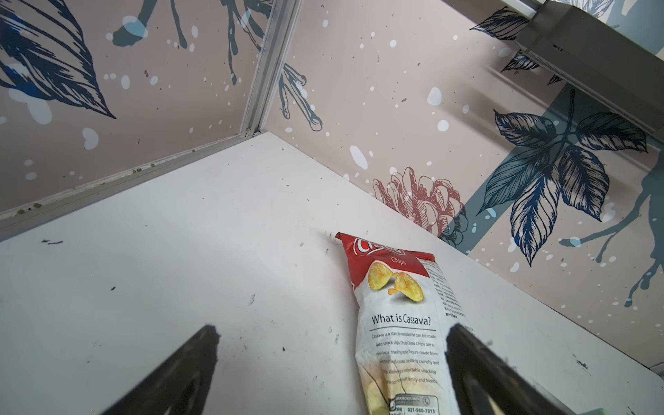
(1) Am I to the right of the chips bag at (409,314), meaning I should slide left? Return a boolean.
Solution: false
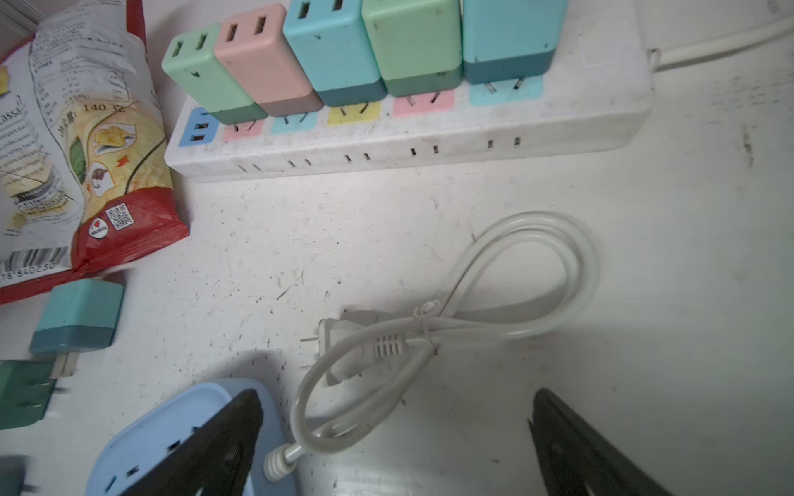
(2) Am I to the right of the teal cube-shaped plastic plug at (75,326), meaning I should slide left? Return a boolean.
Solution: true
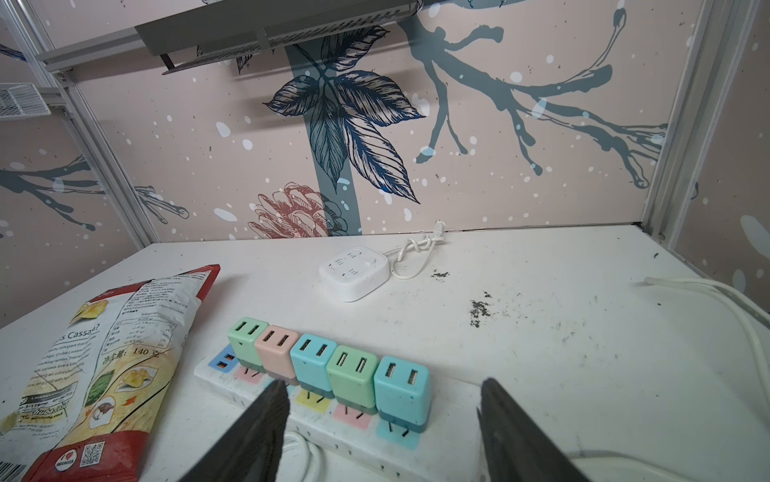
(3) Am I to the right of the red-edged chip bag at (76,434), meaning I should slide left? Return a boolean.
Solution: true
